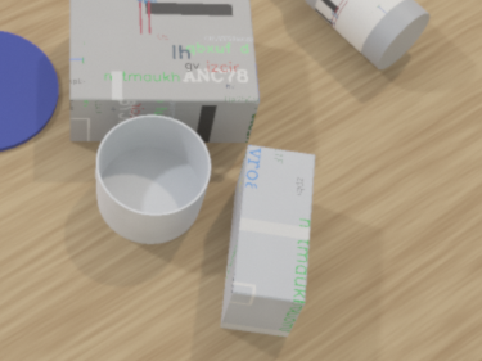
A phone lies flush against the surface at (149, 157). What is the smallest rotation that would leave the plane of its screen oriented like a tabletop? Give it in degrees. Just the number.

0

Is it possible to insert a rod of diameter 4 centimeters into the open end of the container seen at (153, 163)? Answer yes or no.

Yes

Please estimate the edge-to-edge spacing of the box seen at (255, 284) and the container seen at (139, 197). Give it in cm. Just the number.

2

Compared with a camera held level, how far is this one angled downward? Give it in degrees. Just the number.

60

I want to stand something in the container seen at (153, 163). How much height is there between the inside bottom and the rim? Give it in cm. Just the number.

3

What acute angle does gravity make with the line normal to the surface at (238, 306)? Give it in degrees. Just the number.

90

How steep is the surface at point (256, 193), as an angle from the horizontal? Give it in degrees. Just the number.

0

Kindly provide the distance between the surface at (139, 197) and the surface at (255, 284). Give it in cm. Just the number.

11

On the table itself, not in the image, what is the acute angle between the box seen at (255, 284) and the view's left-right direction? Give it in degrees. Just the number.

85

